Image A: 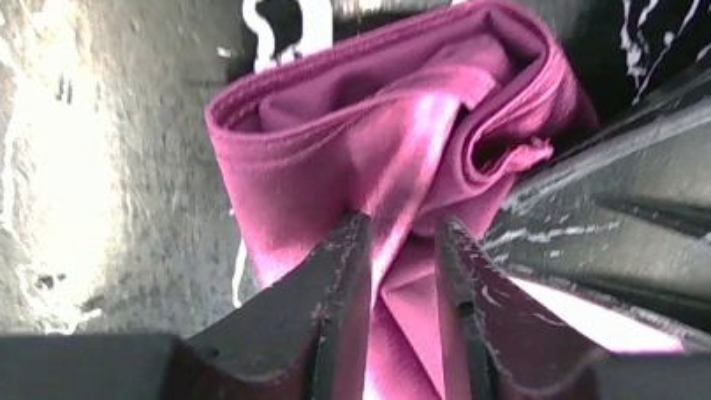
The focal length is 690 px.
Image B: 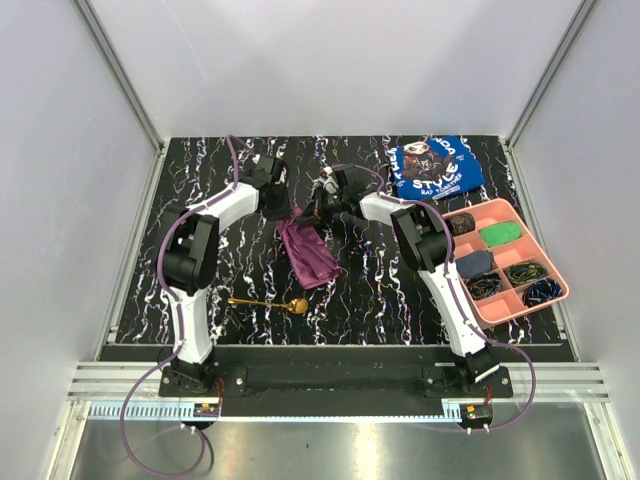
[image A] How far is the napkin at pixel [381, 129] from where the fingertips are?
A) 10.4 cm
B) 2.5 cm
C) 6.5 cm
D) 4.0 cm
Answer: B) 2.5 cm
